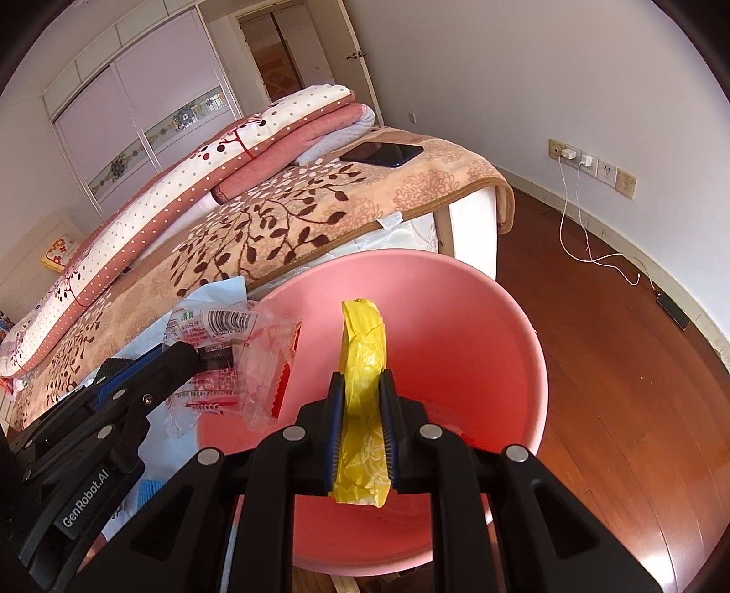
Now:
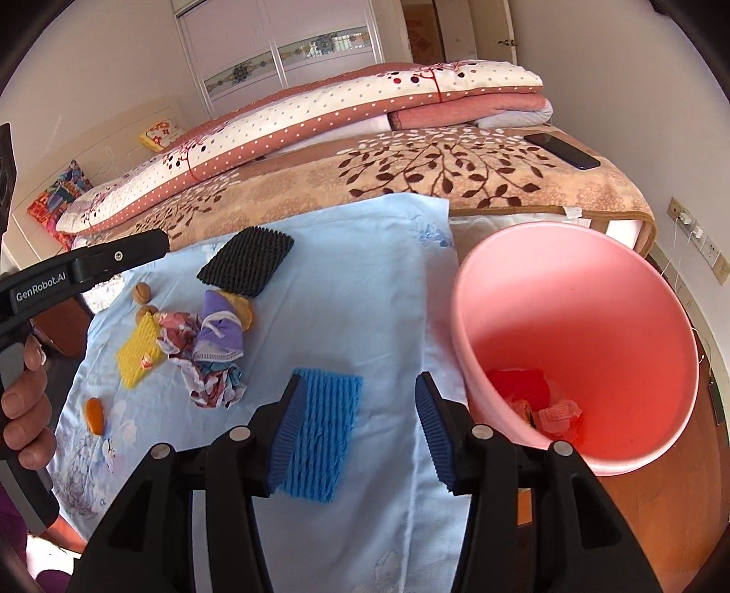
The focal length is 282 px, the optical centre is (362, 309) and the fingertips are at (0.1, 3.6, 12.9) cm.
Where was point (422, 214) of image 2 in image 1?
[217, 303]
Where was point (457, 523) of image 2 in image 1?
out of view
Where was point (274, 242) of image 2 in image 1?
[122, 370]
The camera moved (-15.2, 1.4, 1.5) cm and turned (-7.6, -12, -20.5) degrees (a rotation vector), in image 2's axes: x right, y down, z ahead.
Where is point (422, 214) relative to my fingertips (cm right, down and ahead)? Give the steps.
Same point in image 1: (217, 303)
Lens distortion: too large to triangulate
Depth ≈ 29.7 cm
Right of the camera ≈ 6.7 cm
Down from the camera ≈ -10.7 cm
Offset = (right, down, depth) - fingertips = (6.7, -10.7, 29.7) - (0.1, 3.6, 12.9) = (6.6, -14.3, 16.8) cm
Would closing now pinch that exact spot? no
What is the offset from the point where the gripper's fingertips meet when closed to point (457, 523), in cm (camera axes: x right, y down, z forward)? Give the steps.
Same point in image 1: out of view, so can't triangulate
Depth ≈ 11.4 cm
Right of the camera ≈ 5.2 cm
Down from the camera ≈ 11.6 cm
Offset = (right, down, depth) - fingertips = (5.2, 11.6, 11.4) - (0.1, 3.6, 12.9) = (5.1, 8.0, -1.5) cm
Would closing now pinch that exact spot? no
